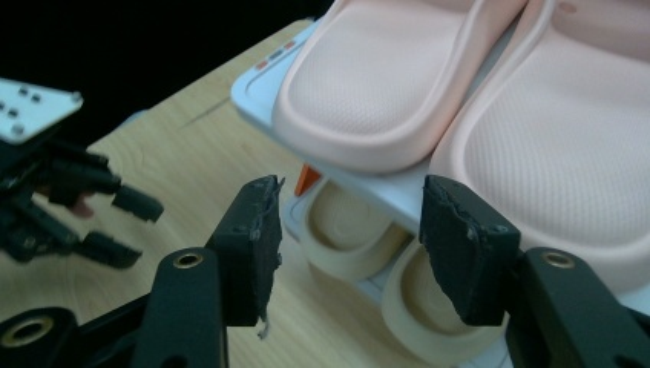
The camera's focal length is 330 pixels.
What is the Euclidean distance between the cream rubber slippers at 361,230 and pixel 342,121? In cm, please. Looks like 13.1 cm.
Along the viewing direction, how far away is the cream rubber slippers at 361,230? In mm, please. Approximately 285 mm.
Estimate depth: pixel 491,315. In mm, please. Roughly 76 mm.
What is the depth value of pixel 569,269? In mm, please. 66 mm from the camera.
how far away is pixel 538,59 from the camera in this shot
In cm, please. It's about 19.5 cm away.
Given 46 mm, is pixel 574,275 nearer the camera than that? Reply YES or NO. NO
